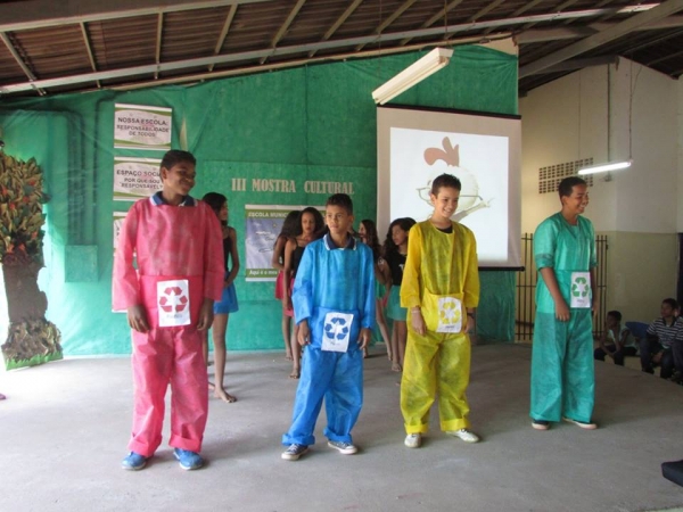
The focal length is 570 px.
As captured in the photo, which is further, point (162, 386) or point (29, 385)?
point (29, 385)

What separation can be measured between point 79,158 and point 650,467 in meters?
5.30

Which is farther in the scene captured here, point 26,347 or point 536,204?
point 536,204

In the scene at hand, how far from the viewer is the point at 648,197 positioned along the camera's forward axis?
9789 millimetres

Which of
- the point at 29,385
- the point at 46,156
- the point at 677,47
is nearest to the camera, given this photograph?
the point at 29,385

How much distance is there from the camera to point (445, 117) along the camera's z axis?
6445 mm

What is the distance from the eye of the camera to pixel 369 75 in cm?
638

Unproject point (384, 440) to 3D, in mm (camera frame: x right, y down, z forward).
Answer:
(231, 1002, 3070)

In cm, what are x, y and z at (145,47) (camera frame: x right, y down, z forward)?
(-172, -183, 495)

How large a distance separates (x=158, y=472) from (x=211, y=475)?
245 millimetres

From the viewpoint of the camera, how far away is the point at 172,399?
2746mm

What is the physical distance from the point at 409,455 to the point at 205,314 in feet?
4.05

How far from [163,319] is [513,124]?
5.37 metres

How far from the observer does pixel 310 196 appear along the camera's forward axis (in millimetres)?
6152

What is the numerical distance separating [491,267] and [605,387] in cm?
241

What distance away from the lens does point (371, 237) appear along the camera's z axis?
5105 mm

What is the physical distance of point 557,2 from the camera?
624 cm

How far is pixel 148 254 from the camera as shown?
104 inches

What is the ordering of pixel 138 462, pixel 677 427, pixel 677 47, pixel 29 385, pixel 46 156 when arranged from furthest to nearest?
pixel 677 47 → pixel 46 156 → pixel 29 385 → pixel 677 427 → pixel 138 462

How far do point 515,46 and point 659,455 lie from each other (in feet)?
17.9

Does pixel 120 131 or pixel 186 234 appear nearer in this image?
pixel 186 234

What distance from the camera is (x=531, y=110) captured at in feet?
38.2

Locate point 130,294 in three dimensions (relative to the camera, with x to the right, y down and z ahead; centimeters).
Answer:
(-97, 18, 260)
